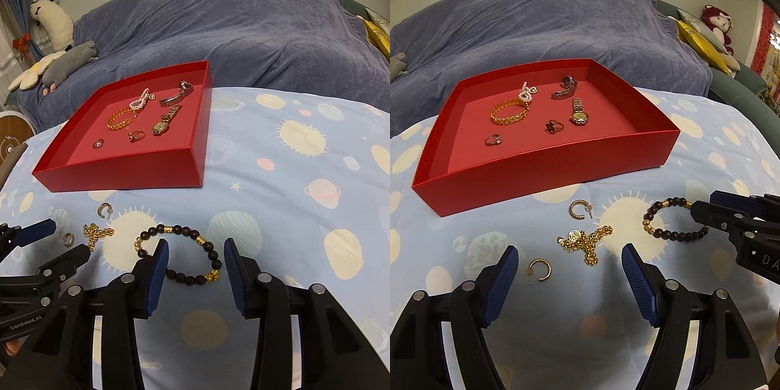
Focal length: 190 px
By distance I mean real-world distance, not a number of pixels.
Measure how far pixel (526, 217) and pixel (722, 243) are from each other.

About 0.197 m

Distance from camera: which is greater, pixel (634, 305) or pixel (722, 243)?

Pixel (722, 243)

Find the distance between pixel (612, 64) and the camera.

About 0.634 m

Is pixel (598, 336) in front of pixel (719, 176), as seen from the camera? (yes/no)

Yes

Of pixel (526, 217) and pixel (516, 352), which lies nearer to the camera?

Pixel (516, 352)

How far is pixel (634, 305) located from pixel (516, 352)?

About 0.092 m

